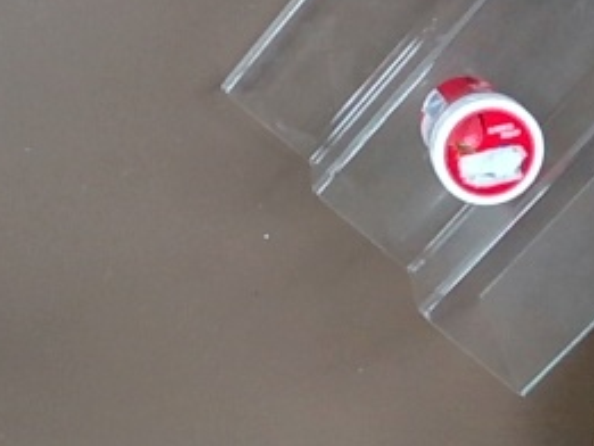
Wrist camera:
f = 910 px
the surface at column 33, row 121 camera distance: 24.0 in
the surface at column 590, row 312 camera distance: 21.2 in
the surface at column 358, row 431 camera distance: 26.8 in
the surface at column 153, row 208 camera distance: 24.7 in
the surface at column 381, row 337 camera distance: 25.8 in
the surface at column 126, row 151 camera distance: 24.2 in
